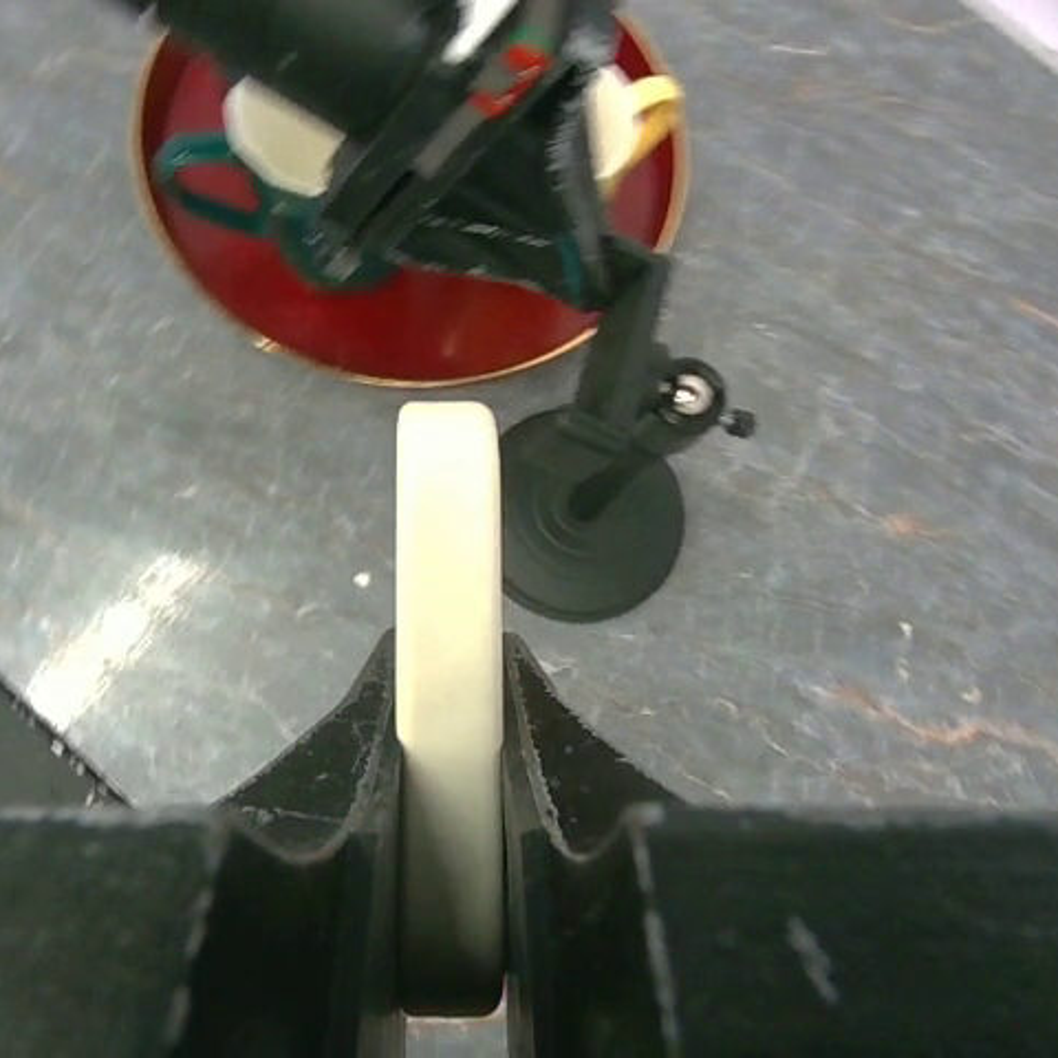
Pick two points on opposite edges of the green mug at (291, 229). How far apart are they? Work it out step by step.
Actual size ≈ 12.2 cm
Opposite edges: (163, 143), (375, 286)
Apparent size = √((375 − 163)² + (286 − 143)²) = 256 px
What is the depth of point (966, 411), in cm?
49.0
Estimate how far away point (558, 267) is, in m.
0.28
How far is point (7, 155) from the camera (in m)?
0.47
